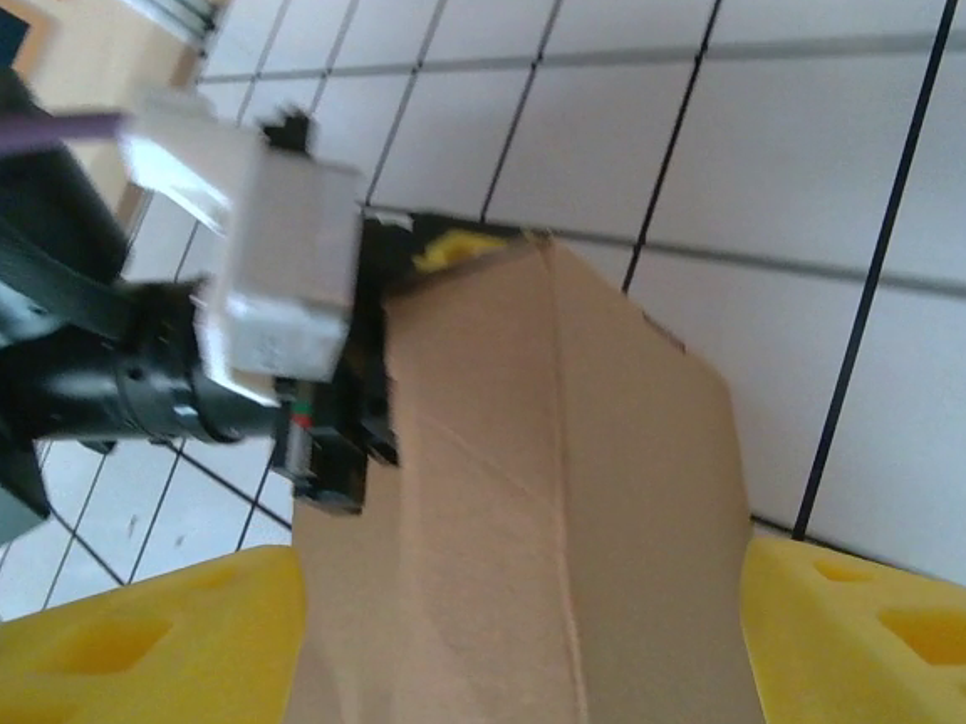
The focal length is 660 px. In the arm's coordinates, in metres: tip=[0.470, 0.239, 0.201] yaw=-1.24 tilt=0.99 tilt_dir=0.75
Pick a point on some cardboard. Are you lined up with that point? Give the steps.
Cardboard: pixel (537, 574)
Going straight down, the gripper lands at: (794, 595)
Offset right in the picture ≈ -0.018 m
Offset up in the picture ≈ 0.002 m
Picture right, in the arm's axes = (cos(yaw), sin(yaw)) = (cos(-1.24), sin(-1.24)) = (0.325, -0.946)
Picture up, in the arm's axes = (-sin(yaw), cos(yaw)) = (0.946, 0.325)
Move = offset right × picture right + offset up × picture up = -0.018 × (0.325, -0.946) + 0.002 × (0.946, 0.325) = (-0.004, 0.018) m
Target = tip + move = (0.470, 0.239) + (-0.004, 0.018) = (0.466, 0.257) m
Length of the move = √((-0.004)² + 0.018²) = 0.018 m
Lined up (within 0.02 m)? 0.018 < 0.02, so yes
